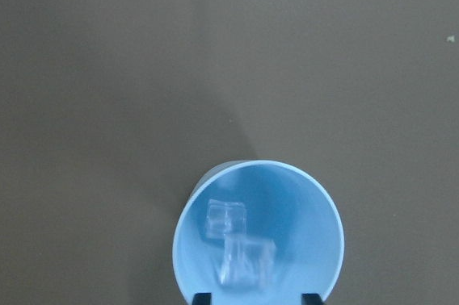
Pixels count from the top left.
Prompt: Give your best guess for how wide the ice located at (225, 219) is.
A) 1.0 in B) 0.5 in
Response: A

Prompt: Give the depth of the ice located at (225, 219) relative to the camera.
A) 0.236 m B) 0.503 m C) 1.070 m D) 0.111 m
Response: A

